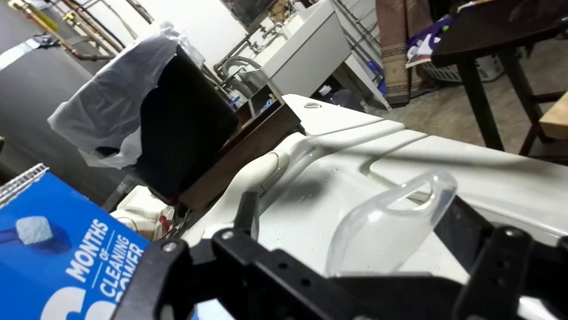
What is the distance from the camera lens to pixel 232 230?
0.387ft

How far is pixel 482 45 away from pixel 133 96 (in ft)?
3.166

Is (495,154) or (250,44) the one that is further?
(250,44)

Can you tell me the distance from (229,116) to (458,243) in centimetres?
74.2

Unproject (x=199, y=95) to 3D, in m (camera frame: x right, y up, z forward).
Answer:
(-0.210, 0.162, 0.784)

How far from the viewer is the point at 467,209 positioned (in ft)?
0.444

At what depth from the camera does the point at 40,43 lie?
5.560 feet

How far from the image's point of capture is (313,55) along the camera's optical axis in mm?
2804

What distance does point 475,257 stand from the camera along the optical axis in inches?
4.98

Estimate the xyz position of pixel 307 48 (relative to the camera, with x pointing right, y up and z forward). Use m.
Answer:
(0.177, 0.968, 2.771)

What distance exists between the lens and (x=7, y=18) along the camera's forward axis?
5.620ft

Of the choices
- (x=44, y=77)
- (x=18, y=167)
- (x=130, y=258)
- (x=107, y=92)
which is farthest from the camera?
(x=44, y=77)

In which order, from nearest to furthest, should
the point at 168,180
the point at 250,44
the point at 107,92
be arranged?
1. the point at 107,92
2. the point at 168,180
3. the point at 250,44

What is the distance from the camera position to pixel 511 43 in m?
0.879

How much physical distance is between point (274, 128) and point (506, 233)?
0.608 metres

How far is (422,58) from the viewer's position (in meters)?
2.451

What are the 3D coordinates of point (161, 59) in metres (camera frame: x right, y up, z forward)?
(-0.284, 0.234, 0.740)

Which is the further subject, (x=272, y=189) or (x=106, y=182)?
(x=106, y=182)

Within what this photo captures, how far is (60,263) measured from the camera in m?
0.313

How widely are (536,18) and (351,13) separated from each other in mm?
2673

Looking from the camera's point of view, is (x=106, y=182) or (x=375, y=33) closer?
(x=106, y=182)

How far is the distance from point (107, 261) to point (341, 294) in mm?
377

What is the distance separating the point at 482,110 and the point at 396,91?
183.0 cm
